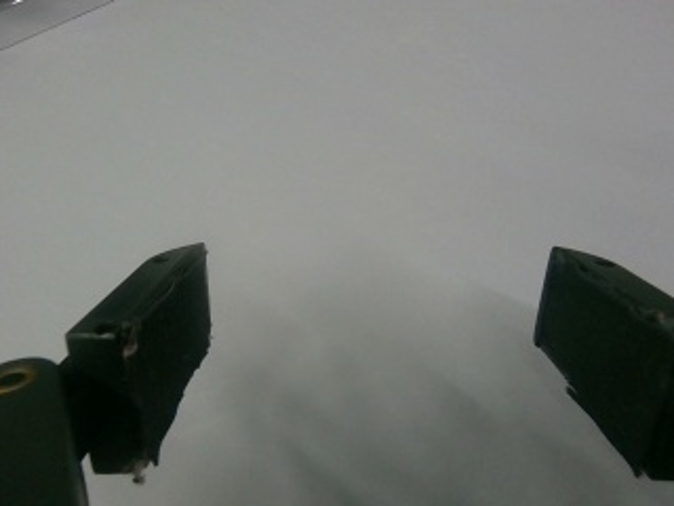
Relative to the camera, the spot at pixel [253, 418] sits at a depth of 0.131 m.
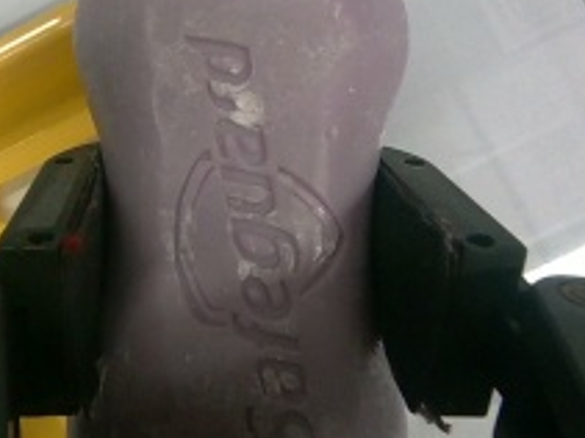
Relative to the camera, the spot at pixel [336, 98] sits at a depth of 0.076 m.
